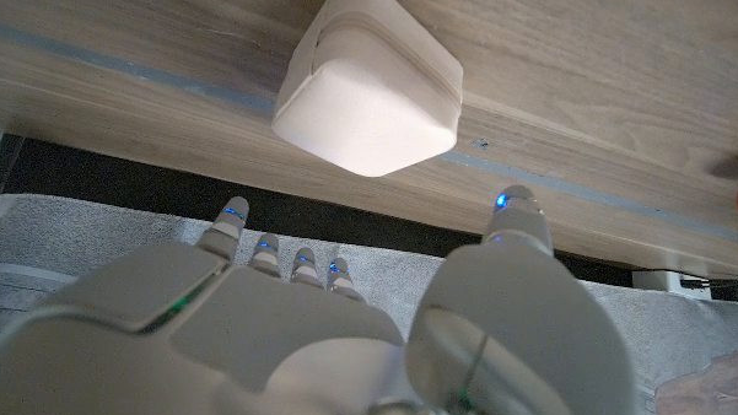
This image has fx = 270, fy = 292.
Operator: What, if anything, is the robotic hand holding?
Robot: Nothing visible
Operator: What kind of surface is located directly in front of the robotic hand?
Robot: It is a brown surface with a wood-grain appearance.
Operator: Which is further into the scene, point (361, 172) or point (159, 129)?
Robot: Point (159, 129), by depth.
Operator: Could you figure out which of point (42, 197) and the pale jewelry box at (370, 81) is farther away?
Robot: The farther one is point (42, 197).
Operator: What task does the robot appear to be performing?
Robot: The robot appears to be reaching toward a pale, rounded, box-like object, possibly to grasp it.
